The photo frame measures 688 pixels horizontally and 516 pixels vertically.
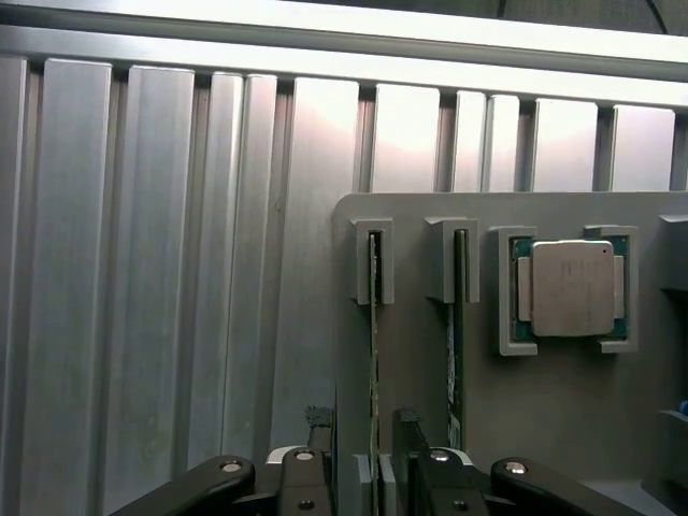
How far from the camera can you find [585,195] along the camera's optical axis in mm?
203

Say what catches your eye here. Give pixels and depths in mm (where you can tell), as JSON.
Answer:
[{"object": "silver processor", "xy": [570, 288], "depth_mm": 188}, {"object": "ram", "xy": [375, 324]}, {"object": "grey holder", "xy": [559, 431], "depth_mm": 203}, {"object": "ribbed metal table", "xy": [162, 324], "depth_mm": 206}]

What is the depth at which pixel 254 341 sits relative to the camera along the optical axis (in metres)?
0.207

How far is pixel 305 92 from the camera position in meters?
0.206

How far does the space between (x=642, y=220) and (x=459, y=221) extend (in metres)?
0.100

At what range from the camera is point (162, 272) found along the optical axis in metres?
0.205

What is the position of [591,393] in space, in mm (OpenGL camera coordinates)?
(121, -64, -204)

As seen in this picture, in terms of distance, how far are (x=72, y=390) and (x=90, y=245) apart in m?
0.072

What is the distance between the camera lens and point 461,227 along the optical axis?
17.9cm

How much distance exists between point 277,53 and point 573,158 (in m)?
0.155

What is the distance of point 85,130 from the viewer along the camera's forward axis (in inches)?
7.99

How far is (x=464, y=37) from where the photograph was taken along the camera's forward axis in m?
0.206

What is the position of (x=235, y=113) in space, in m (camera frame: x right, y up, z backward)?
(-0.052, 0.073, -0.206)

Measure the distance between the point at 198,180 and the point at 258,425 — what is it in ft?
0.407

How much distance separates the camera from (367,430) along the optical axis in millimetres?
200
